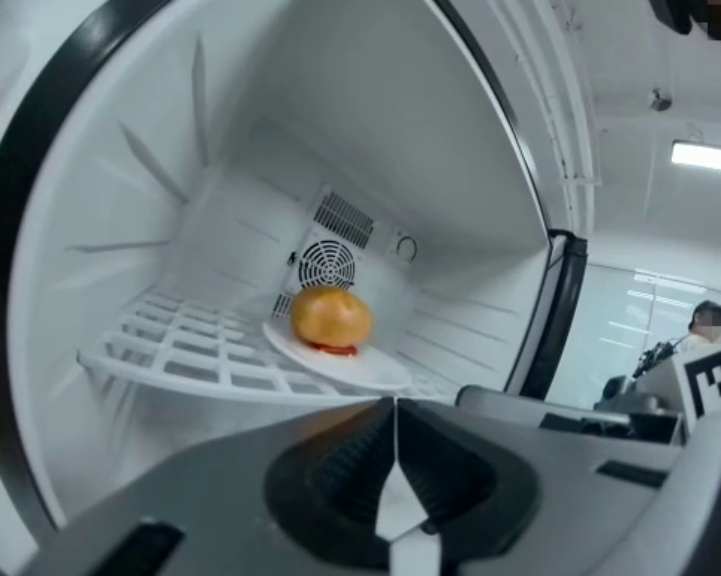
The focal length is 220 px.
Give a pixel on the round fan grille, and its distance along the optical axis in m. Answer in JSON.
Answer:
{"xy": [323, 265], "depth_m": 0.297}

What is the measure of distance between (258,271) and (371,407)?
0.712 feet

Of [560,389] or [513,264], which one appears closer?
[513,264]

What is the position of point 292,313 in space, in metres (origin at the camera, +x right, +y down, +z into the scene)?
(-0.063, 0.023, 0.208)

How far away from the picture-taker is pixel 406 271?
1.264ft

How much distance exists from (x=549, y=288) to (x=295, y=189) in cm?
35.6

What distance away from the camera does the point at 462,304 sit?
317 millimetres

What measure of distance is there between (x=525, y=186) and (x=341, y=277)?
248 mm

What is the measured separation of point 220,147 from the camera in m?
0.186

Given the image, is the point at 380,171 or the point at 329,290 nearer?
the point at 329,290

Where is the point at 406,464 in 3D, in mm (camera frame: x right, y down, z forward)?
(20, 88, 94)

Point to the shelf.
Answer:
(175, 347)

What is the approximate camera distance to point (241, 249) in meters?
0.242

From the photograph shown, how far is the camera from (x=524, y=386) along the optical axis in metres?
0.229

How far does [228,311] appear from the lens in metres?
0.240

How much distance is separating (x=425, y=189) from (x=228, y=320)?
262 millimetres

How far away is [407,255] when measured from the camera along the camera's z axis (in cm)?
38.0

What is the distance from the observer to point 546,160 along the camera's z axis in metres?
1.458

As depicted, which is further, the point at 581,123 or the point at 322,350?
the point at 581,123
